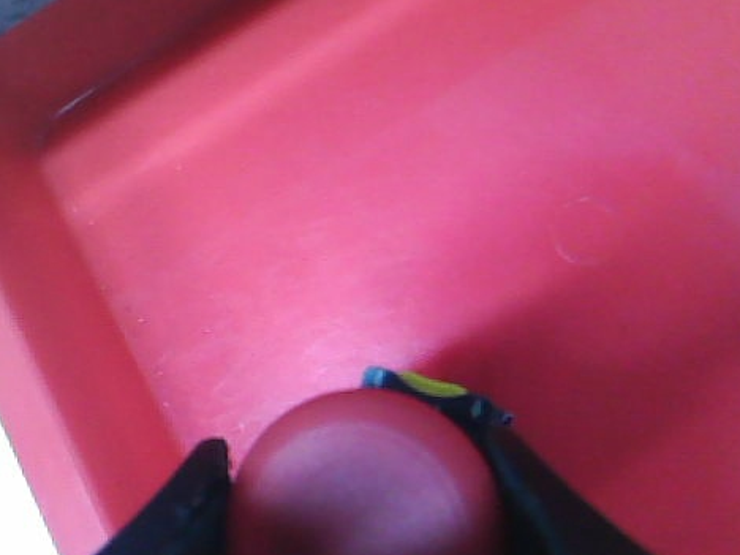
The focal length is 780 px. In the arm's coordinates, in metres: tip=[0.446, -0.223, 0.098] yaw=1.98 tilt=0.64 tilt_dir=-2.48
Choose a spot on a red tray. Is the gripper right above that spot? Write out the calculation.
Red tray: pixel (533, 162)
Spot straight below the gripper: (367, 495)
Gap right in the picture ≈ 0.031 m
Gap up in the picture ≈ 0.079 m
Picture right, in the arm's axes = (cos(yaw), sin(yaw)) = (cos(1.98), sin(1.98)) = (-0.398, 0.917)
Picture up, in the arm's axes = (-sin(yaw), cos(yaw)) = (-0.917, -0.398)
Move = gap right * picture right + gap up * picture up = 0.031 * (-0.398, 0.917) + 0.079 * (-0.917, -0.398) = (-0.085, -0.003) m
Target = tip + move = (0.446, -0.223) + (-0.085, -0.003) = (0.361, -0.226) m
Distance to move = sqrt((-0.085)^2 + (-0.003)^2) = 0.085 m
Lined up (within 0.02 m)? 0.085 >= 0.02, so no
